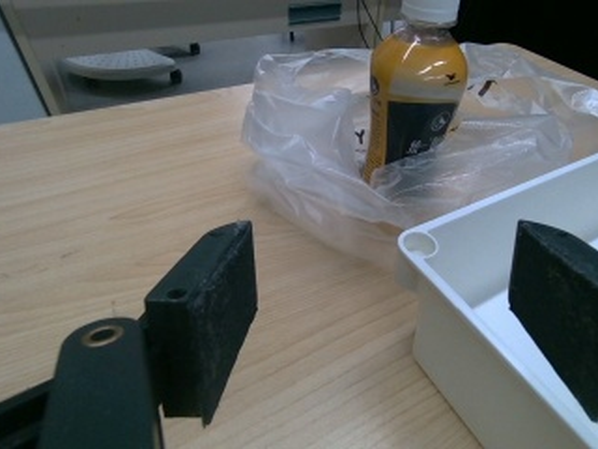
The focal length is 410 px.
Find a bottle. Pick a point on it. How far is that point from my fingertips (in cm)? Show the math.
Where the fingertips would meet: pixel (377, 251), depth ≈ 11.4 cm
Bottle: pixel (417, 62), depth ≈ 21.9 cm
Forward = object depth - fingertip depth = 21.9 - 11.4 = 10.5 cm
Right of the fingertips ≈ 3.1 cm
Down from the fingertips ≈ -9.5 cm
Total distance = √(forward² + right² + down²) = √(10.5² + 3.1² + (-9.5)²) = 14.5 cm
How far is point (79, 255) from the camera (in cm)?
27.2
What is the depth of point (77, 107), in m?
1.591
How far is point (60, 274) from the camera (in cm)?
26.0
